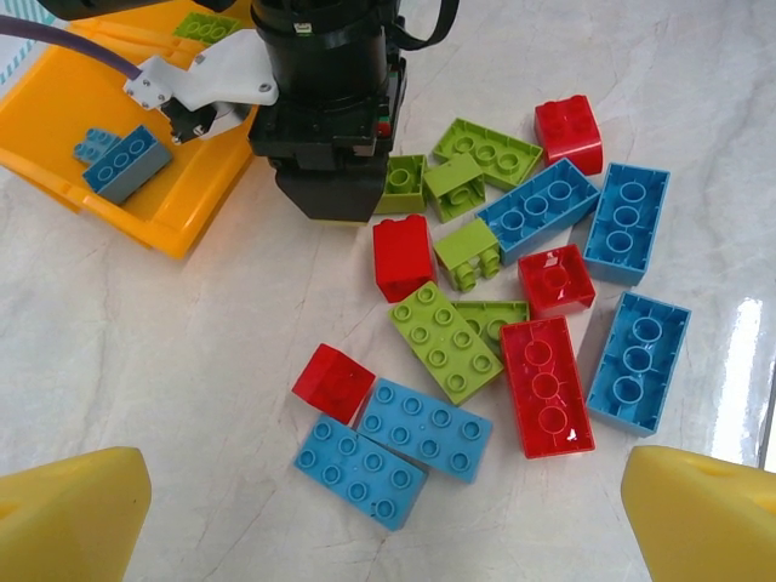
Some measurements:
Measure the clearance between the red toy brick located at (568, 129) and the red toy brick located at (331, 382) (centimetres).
16.4 centimetres.
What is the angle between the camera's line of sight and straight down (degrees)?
27 deg.
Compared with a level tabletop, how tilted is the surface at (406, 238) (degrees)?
0 deg.
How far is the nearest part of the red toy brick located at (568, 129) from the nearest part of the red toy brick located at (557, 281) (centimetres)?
6.0 centimetres.
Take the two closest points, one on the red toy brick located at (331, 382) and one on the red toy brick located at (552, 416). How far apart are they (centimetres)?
7.1 centimetres.
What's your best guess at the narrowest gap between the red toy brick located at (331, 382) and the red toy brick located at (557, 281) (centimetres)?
9.1 centimetres.
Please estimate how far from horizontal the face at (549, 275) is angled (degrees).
5 deg.
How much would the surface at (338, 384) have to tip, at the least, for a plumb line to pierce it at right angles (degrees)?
60 deg.
